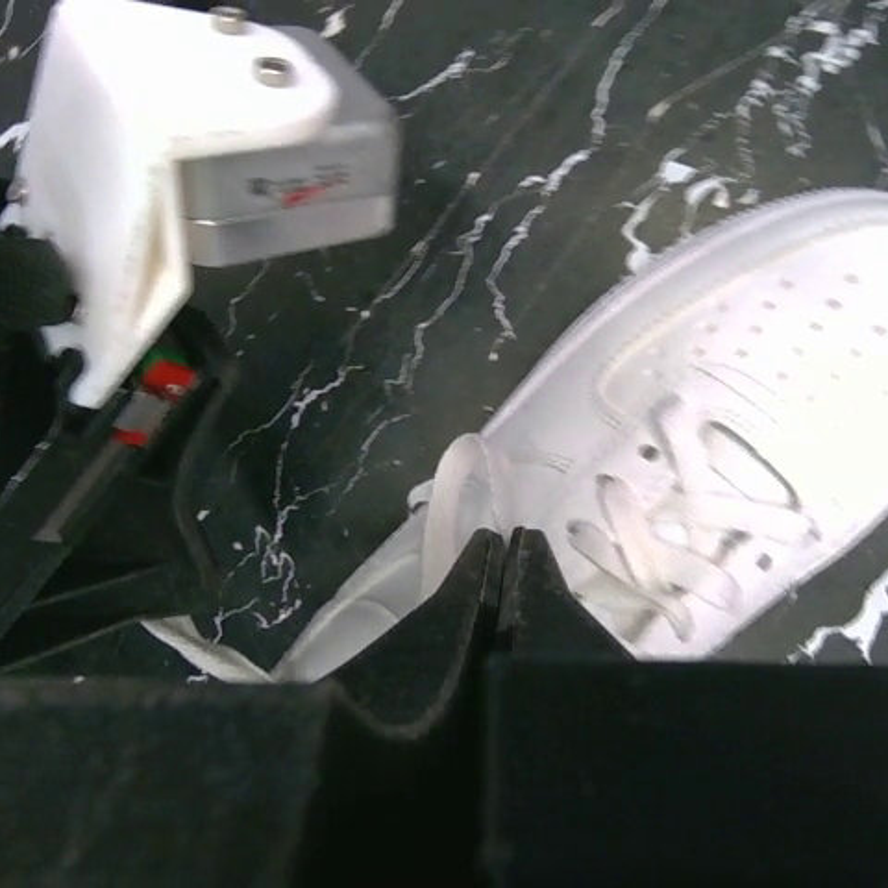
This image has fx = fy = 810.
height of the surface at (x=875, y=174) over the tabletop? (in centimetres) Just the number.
0.0
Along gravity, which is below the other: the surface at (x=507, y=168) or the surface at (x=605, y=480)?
surface at (x=507, y=168)
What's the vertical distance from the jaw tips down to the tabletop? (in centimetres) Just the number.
12.6
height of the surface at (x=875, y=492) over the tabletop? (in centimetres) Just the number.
5.9
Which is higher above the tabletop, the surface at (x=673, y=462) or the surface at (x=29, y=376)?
surface at (x=29, y=376)
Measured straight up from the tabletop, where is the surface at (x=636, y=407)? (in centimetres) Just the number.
6.1
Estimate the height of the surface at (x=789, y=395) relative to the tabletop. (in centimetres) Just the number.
6.1
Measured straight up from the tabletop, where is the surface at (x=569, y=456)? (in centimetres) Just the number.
6.5
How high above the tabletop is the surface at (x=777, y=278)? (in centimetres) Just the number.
4.8
